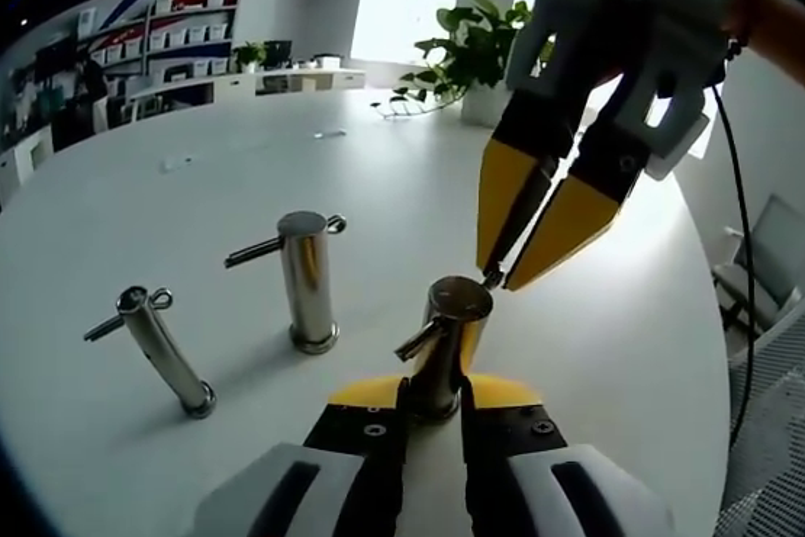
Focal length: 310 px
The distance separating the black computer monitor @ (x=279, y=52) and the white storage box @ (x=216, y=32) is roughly 69.9 inches.
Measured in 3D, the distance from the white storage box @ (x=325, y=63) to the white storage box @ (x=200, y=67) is 82.4 inches.
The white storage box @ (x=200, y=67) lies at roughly 118.8 inches from the camera.
